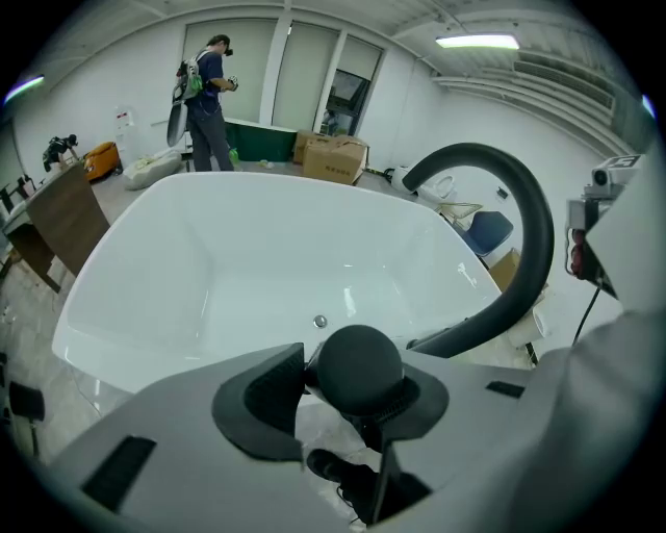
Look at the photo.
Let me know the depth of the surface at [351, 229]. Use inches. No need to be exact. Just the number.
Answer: 34
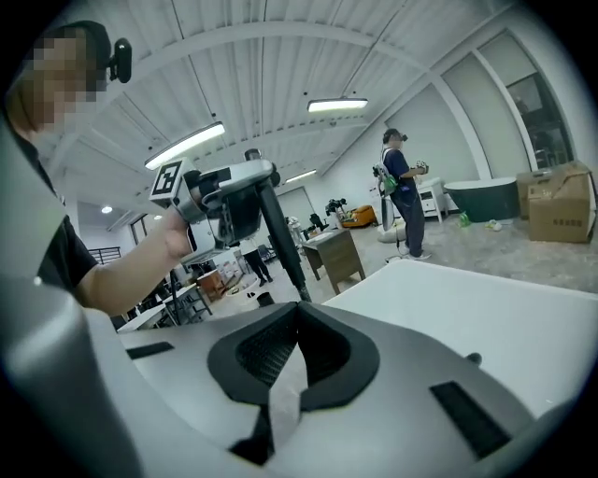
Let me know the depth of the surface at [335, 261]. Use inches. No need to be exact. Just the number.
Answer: 63
